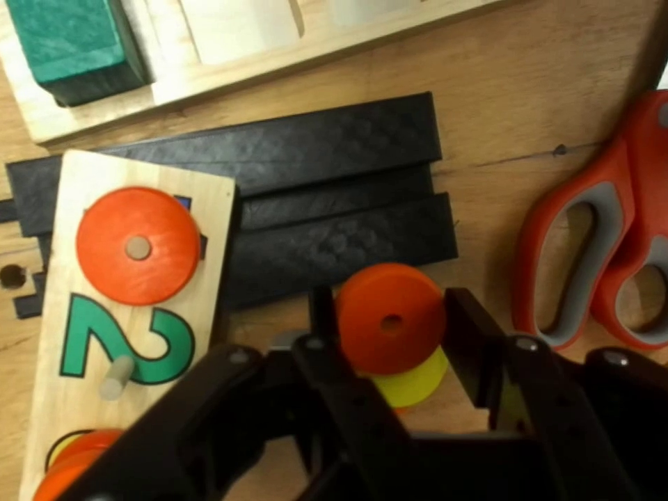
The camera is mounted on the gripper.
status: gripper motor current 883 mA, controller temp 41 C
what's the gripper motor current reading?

883 mA

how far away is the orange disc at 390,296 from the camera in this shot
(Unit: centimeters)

Approximately 16.0 cm.

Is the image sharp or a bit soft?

It's a bit soft overall, though the main shapes are still easy to make out.

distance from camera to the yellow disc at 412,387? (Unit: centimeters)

Approximately 17.9 cm.

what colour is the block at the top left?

The block at the top left is green.

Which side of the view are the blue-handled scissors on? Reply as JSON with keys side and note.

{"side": "right", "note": "the scissor handles are red-orange and grey, not blue"}

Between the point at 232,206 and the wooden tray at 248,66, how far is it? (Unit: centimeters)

Approximately 5.3 cm.

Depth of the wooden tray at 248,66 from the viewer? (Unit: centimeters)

Approximately 18.1 cm.

